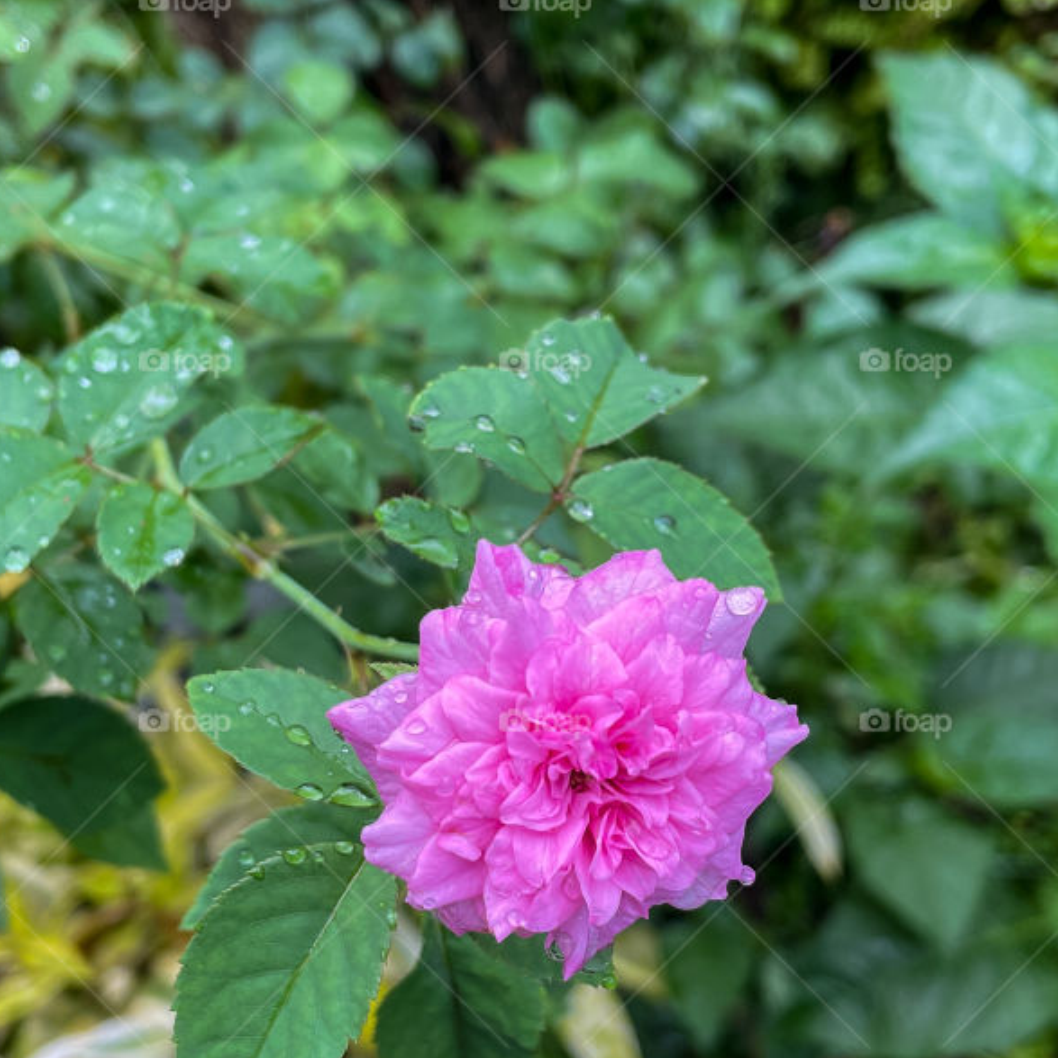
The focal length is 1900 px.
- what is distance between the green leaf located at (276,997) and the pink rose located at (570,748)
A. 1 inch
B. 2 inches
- B
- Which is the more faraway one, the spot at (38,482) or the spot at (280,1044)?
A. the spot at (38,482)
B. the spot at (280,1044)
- A
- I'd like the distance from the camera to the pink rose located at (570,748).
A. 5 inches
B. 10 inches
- B
